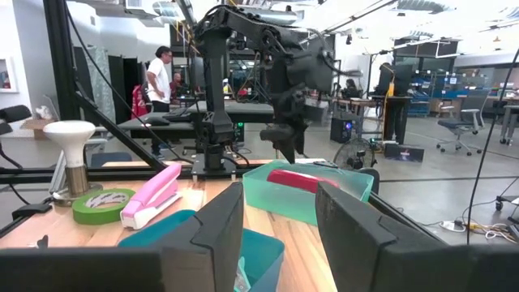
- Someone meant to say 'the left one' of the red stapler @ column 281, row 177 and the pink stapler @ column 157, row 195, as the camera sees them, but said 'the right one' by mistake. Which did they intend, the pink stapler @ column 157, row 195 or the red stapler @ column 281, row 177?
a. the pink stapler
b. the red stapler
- a
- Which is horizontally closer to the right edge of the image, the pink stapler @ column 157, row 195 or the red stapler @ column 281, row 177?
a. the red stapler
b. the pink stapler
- a
